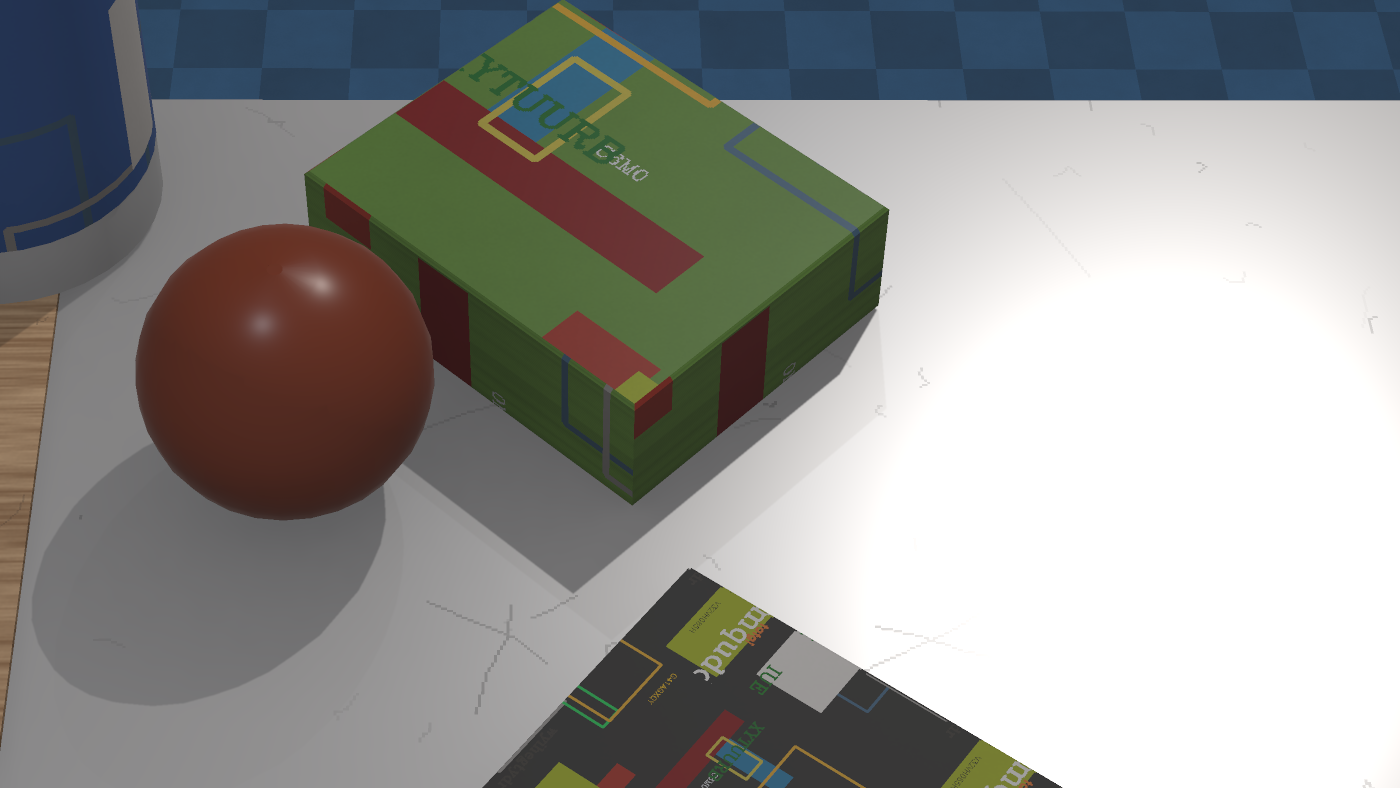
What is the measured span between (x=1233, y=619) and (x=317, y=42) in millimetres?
1293

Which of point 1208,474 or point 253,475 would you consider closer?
point 253,475

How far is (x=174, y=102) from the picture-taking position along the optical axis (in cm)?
65.7

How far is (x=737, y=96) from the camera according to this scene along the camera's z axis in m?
1.77

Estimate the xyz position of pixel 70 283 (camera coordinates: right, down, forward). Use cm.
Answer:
(-13.1, -2.3, 61.5)

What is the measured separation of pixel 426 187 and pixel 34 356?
0.09 meters

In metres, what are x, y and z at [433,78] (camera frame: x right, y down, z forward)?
(-0.160, -0.189, 1.775)

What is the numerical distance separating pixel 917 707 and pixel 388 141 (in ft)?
0.54

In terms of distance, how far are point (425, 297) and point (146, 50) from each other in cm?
123.5

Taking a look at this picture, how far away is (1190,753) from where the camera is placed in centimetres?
54.9

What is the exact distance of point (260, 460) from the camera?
0.54m

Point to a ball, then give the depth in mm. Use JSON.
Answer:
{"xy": [284, 372], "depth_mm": 538}

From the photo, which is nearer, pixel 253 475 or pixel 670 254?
pixel 253 475

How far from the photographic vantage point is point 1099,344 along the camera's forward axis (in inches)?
24.30

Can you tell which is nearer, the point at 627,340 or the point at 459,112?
the point at 627,340

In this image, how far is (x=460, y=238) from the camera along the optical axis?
0.59 metres

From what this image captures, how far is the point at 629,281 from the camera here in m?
0.58

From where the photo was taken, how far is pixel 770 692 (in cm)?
54.3
